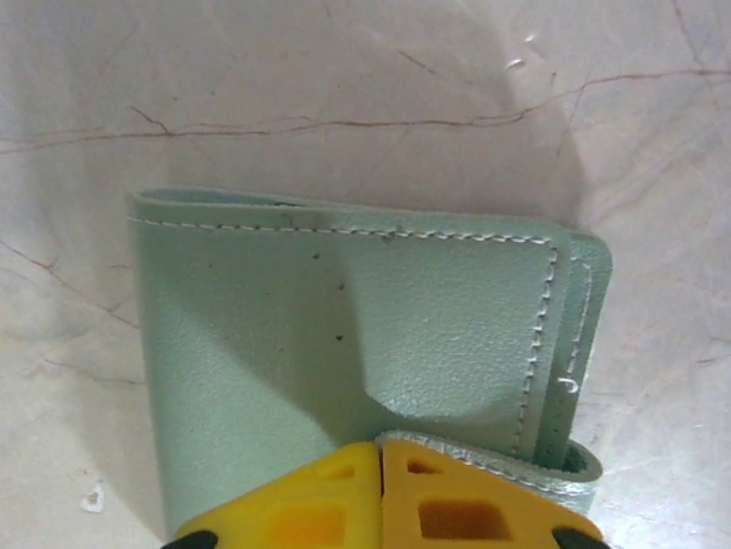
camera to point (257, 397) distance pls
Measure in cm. 9.7 cm
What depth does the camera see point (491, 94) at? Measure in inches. 3.3 in
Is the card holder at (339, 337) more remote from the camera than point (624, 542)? no
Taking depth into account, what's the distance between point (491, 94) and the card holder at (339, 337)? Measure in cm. 4.7 cm
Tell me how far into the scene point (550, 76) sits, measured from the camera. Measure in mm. 82 mm
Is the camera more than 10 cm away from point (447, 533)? no
